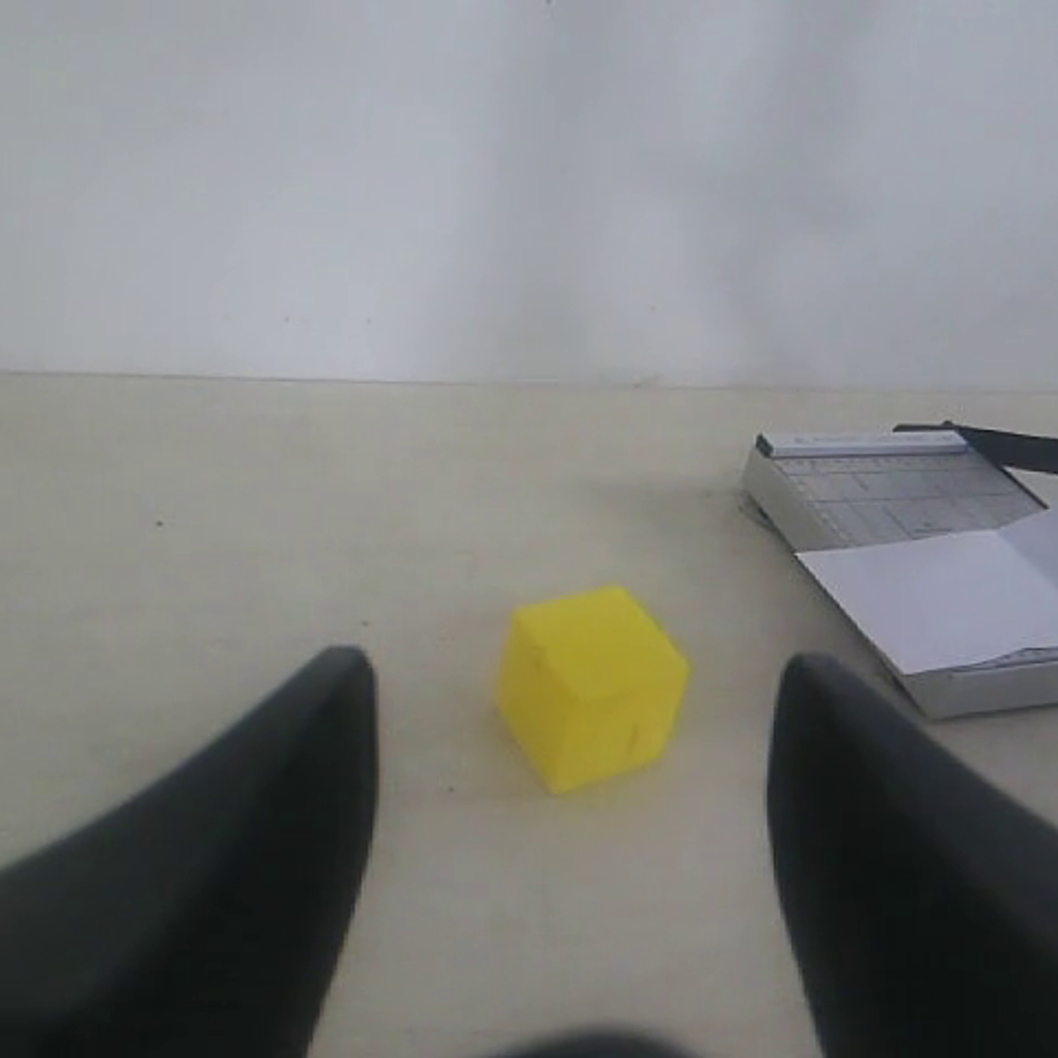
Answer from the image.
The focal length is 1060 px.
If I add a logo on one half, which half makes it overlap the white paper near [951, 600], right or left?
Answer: Right
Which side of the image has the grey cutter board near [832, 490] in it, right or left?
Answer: Right
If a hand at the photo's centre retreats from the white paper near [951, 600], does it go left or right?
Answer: Left
